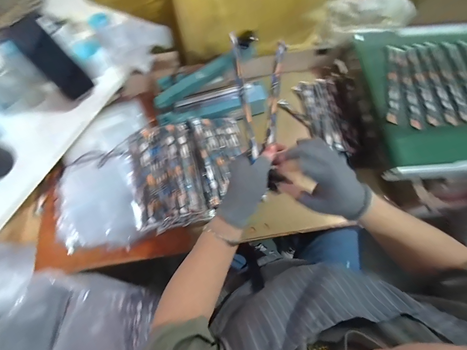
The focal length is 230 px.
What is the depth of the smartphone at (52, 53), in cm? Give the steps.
Edges: (16, 22), (81, 96)
Real span across the line of sight ≈ 22.0 cm
Apparent span = √((81 - 16)² + (96 - 22)²) = 98 px
Depth = focal length × real span / apparent span = 230 × 22.0 / 98 = 51.6 cm
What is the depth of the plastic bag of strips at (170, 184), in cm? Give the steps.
Edges: (156, 126), (179, 226)
Real span across the line of sight ≈ 25.3 cm
Apparent span = √((179 - 156)² + (226 - 126)²) = 103 px
Depth = focal length × real span / apparent span = 230 × 25.3 / 103 = 56.5 cm
